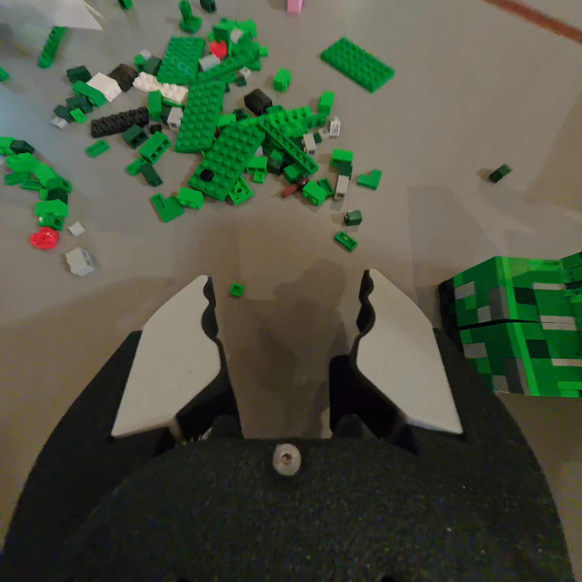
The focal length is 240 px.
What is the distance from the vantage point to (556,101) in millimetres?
219

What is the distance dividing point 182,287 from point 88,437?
0.122 m

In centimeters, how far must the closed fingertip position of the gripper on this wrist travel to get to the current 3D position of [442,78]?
24.9

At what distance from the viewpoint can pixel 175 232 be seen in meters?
0.181

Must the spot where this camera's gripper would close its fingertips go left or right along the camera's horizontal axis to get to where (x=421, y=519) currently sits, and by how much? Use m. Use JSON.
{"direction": "right", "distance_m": 0.024}

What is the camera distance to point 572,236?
182 millimetres

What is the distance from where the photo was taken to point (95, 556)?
0.038m

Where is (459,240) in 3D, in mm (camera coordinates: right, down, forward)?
(125, -37, 181)

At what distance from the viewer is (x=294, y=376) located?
154mm

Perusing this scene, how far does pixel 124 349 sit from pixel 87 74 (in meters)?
0.281

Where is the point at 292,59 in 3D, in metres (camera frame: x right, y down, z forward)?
(0.002, -0.220, 0.232)

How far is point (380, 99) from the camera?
0.219m

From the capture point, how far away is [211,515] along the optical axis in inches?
1.68

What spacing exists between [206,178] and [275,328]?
12.2cm

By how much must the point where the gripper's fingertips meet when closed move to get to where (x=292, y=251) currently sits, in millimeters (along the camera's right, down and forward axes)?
(3, -19, 34)

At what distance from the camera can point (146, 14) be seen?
0.812 ft

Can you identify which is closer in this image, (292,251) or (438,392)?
(438,392)

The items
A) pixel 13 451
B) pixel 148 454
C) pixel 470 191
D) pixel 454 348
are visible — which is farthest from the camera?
pixel 470 191

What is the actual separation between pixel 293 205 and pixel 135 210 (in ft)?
0.396

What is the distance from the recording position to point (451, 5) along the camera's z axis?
25.5cm

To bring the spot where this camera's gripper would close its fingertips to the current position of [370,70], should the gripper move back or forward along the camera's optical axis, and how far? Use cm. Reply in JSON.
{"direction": "forward", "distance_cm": 8.0}

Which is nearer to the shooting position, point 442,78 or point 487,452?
point 487,452

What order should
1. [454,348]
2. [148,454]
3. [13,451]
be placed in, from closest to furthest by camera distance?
1. [148,454]
2. [454,348]
3. [13,451]

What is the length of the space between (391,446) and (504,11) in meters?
0.428

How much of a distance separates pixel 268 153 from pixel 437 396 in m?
0.202

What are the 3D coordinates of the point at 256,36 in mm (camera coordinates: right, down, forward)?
(-34, -250, 240)

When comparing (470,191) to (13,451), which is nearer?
(13,451)
